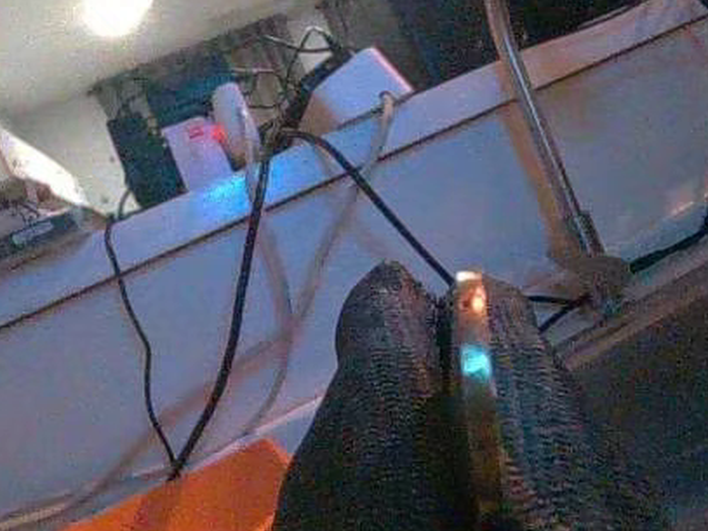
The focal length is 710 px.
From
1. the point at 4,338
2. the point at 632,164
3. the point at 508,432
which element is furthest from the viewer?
the point at 632,164

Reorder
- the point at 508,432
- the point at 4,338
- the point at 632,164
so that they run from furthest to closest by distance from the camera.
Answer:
the point at 632,164
the point at 4,338
the point at 508,432

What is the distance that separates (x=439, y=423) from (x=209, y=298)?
1.641ft

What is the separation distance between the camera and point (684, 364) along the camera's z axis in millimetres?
544

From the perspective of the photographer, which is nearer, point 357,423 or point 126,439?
point 357,423

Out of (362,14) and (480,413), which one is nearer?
(480,413)

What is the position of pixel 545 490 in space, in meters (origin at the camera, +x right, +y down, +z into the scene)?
(0.016, 0.019, 0.060)

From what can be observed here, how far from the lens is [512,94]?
0.592 meters

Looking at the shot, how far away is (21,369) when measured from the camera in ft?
1.740

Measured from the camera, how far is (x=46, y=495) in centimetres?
53.4

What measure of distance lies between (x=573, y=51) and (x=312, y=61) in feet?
0.759

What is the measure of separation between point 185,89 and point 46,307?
0.691 ft

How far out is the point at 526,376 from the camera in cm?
6.9

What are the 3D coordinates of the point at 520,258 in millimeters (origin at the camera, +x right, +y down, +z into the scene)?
(146, -6, 614)

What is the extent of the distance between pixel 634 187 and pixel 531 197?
0.353 ft

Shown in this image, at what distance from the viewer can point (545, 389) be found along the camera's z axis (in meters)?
0.068

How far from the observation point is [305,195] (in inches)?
22.48

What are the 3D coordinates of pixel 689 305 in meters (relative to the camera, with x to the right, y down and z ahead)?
(0.265, 0.032, 0.548)

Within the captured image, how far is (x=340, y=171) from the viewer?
566 millimetres

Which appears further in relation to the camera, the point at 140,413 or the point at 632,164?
the point at 632,164

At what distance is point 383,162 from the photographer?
58.5 cm

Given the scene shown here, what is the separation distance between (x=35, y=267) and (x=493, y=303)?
505 mm

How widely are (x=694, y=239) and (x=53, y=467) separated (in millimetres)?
577
